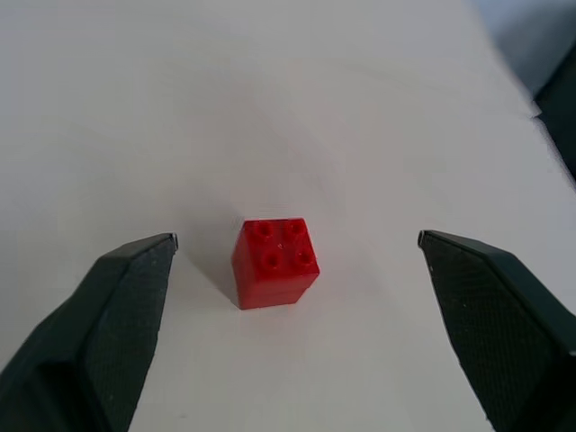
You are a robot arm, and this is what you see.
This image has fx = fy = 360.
Order the surface at [242, 260] and the surface at [130, 384] by distance to the camera: which is closest?
The surface at [130, 384] is in front.
What is the distance between the camera and the surface at [249, 225], in centimeters?
16.4 cm, roughly.
distance from the surface at [100, 292] to the surface at [130, 384], in centimeters?
About 2.0 cm apart.
I wonder if the surface at [226, 309] is further away from the camera than the surface at [100, 292].
yes
Which is farther away in this picture, the surface at [153, 311] or the surface at [248, 247]?
That would be the surface at [248, 247].
dist the surface at [242, 260] to the surface at [249, 225], in centimeters?
Straight line: 1.7 cm.
Find the distance between the surface at [226, 309] and the surface at [248, 247]. (Unit: centimeters)
It comes to 3.6 cm.
